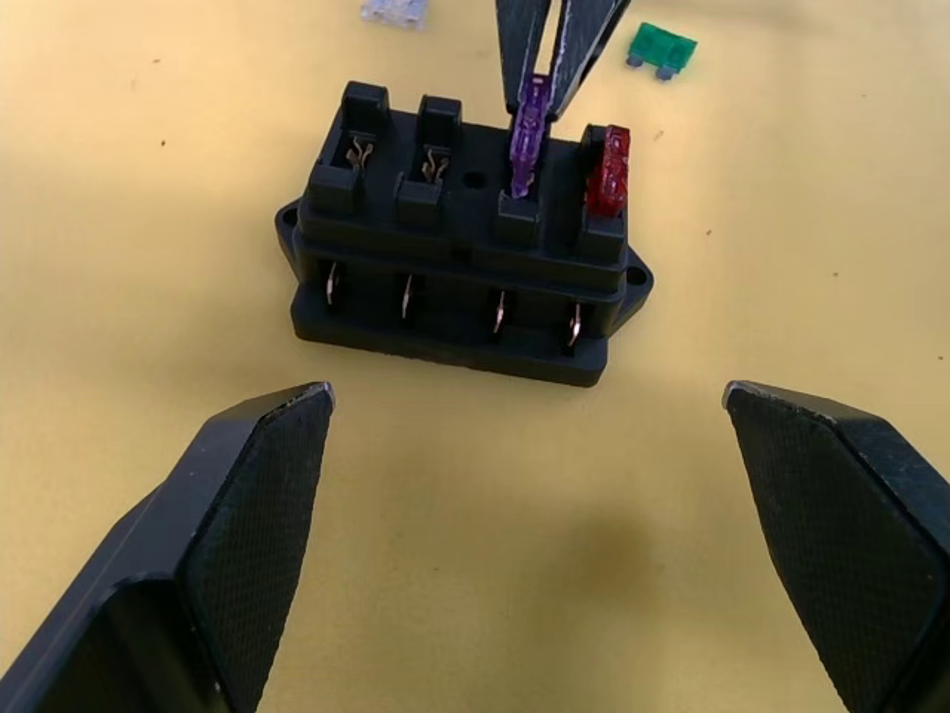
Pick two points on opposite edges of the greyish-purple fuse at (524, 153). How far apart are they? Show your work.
Physical size ~ 2.2 cm
Endpoints: (517, 198), (538, 74)
Apparent size = sqrt((538 - 517)**2 + (198 - 74)**2) = 126 px
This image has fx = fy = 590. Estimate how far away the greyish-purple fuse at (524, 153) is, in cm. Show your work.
Depth = focal length * physical size / apparent size = 590 * 2.2 / 126 = 10.3 cm
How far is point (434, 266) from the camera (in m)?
0.12
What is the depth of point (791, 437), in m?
0.08
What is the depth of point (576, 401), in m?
0.13
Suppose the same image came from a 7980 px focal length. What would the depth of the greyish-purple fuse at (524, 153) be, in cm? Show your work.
Depth = focal length * physical size / apparent size = 7980 * 2.2 / 126 = 139.3 cm
